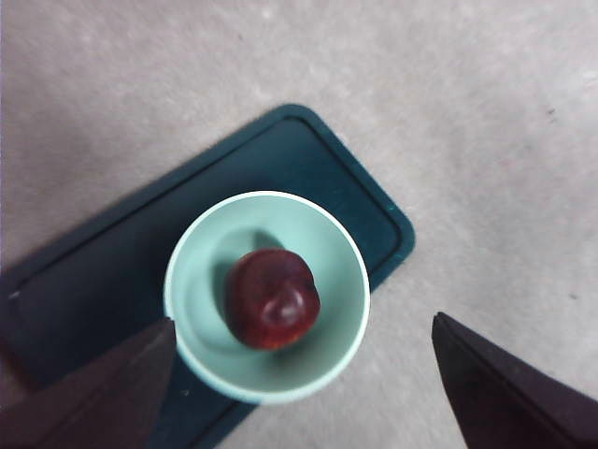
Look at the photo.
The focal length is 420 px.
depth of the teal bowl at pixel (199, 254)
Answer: About 27.3 centimetres.
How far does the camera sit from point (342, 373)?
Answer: About 30.3 centimetres.
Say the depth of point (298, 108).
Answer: About 36.2 centimetres.
